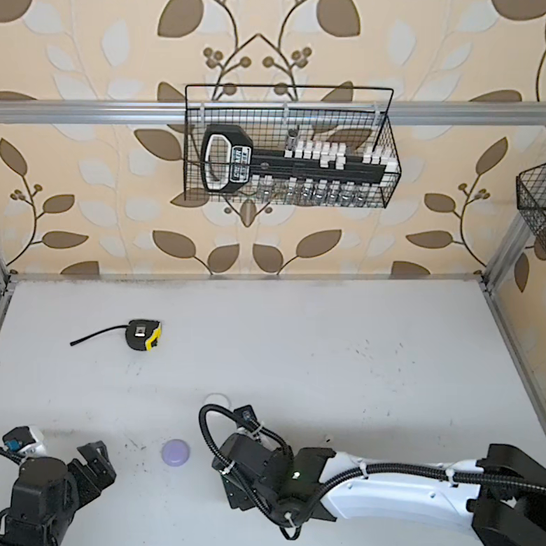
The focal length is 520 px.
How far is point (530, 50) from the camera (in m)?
0.859
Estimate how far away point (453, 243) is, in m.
1.184
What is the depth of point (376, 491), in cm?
54.6
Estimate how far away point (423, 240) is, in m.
1.180
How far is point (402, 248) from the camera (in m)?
1.185
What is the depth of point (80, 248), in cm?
120.0
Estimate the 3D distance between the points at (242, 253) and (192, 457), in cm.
50.6
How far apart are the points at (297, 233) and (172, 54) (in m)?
0.459
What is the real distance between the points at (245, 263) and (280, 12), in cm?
54.1
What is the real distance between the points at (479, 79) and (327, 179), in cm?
33.2
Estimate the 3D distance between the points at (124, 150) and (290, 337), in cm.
50.9
